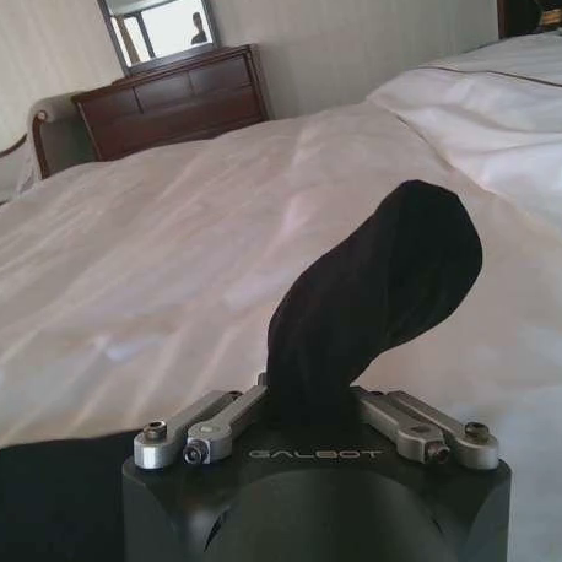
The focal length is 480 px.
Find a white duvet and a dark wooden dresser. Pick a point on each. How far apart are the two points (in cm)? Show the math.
White duvet: at (115, 295), depth ~ 56.0 cm
Dark wooden dresser: at (203, 96), depth ~ 293.4 cm
Difference in the image plane ~ 113.2 cm
Depth difference = 293.4 - 56.0 = 237.4 cm
Distance = sqrt(difference in the image plane**2 + depth difference**2) = sqrt(113.2**2 + 237.4**2) = 263.0 cm
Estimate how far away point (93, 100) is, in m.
2.98
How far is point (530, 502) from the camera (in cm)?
22.4
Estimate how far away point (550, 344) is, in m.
0.31
